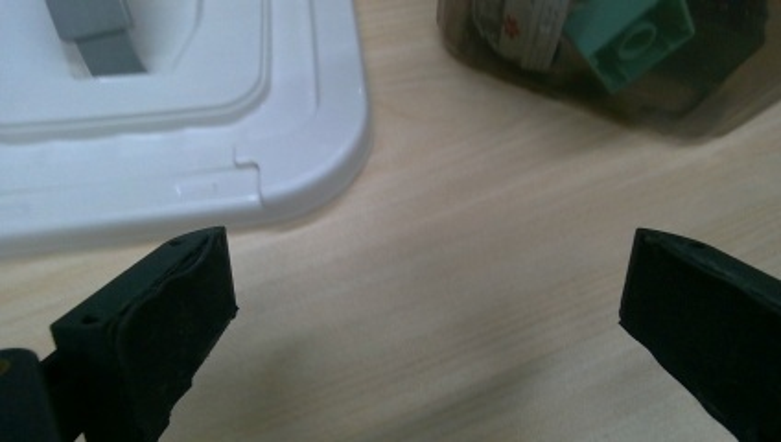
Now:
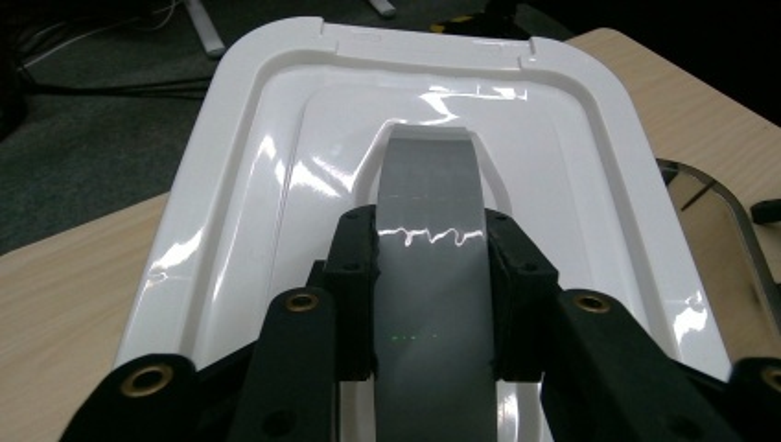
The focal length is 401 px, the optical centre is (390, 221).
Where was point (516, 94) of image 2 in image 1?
out of view
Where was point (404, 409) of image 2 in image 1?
out of view
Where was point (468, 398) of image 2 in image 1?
out of view
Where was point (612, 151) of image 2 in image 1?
out of view
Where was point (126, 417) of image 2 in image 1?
on the gripper
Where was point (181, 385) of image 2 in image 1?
on the gripper
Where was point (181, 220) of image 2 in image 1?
out of view
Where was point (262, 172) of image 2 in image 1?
out of view
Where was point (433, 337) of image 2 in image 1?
out of view
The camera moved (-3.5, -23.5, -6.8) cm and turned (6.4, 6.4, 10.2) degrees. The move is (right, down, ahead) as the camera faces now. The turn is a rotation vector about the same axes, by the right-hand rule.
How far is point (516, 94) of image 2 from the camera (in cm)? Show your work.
Match in image 1: out of view, so can't triangulate
Depth ~ 17.3 cm
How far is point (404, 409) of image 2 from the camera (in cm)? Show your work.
Match in image 1: out of view, so can't triangulate
Depth ~ 8.2 cm
